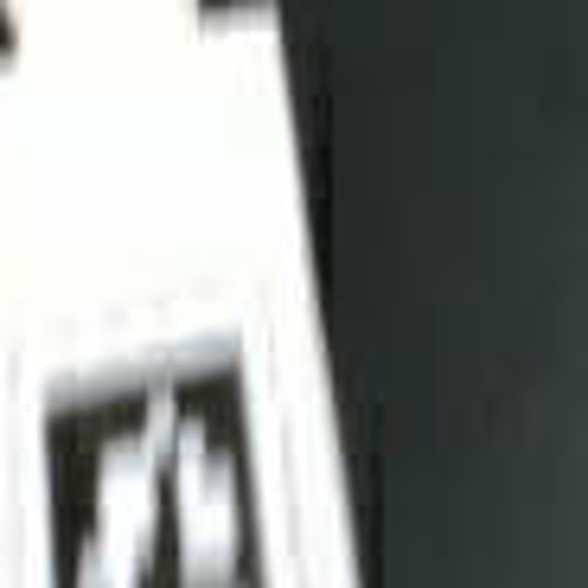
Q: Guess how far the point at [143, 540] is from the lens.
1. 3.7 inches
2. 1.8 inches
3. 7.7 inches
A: 1
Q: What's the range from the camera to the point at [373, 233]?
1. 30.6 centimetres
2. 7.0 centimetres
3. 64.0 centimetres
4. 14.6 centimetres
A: 4
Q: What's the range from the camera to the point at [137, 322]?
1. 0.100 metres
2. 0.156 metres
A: 1
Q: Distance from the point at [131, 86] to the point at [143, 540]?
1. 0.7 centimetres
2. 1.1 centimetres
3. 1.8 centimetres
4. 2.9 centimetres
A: 4
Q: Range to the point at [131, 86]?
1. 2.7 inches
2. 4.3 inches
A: 2
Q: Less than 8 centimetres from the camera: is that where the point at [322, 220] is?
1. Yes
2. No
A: 2
